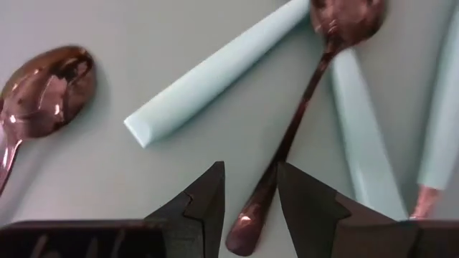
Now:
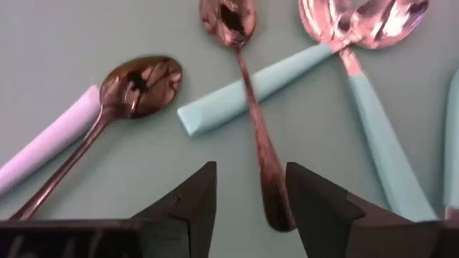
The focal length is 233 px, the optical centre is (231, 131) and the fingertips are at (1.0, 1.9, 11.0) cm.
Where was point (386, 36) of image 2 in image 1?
out of view
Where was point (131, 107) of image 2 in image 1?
[53, 116]
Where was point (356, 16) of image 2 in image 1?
out of view
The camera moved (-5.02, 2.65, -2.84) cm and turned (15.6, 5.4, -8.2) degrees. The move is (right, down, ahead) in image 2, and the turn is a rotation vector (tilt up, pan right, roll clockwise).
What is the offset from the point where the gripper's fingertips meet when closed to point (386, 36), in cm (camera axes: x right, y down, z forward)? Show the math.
In image 1: out of view, so can't triangulate
Estimated depth ≈ 16.5 cm
Right of the camera ≈ 11.2 cm
Down from the camera ≈ -6.8 cm
From the fingertips = (right, down, depth) - fingertips = (11.2, -6.8, 16.5) - (1.0, 1.9, 11.0) = (10.2, -8.7, 5.5) cm
Would the fingertips close on that exact spot? no
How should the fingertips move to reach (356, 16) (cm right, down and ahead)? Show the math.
In image 1: out of view, so can't triangulate
Estimated depth ≈ 16.4 cm
Right of the camera = (x - centre x) * depth / focal length = (356 - 231) * 16.4 / 233 = 8.8 cm
Down from the camera = (y - centre y) * depth / focal length = (16 - 131) * 16.4 / 233 = -8.1 cm
From the fingertips = (right, down, depth) - fingertips = (8.8, -8.1, 16.4) - (1.0, 1.9, 11.0) = (7.8, -10.0, 5.4) cm
Would the fingertips close on that exact spot? no
